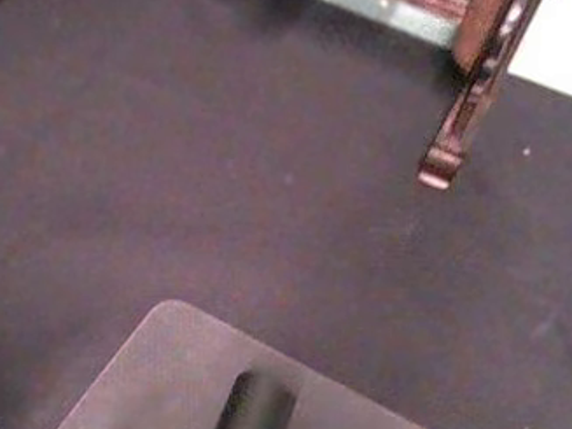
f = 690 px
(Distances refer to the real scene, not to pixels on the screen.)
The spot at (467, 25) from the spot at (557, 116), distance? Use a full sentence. The real-world distance between the spot at (467, 25) and the spot at (557, 116) is approximately 81 mm.
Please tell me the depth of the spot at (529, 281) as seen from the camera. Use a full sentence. The spot at (529, 281) lies at roughly 282 mm from the camera.
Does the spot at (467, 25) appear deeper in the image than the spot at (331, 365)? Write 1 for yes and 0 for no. 1
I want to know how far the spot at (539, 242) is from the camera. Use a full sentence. The z-distance from the camera to the spot at (539, 242) is 296 mm.
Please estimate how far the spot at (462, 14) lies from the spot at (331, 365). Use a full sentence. The Euclidean distance from the spot at (462, 14) to the spot at (331, 365) measures 158 mm.
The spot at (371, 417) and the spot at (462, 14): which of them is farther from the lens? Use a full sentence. Looking at the spot at (371, 417) and the spot at (462, 14), the one further back is the spot at (462, 14).
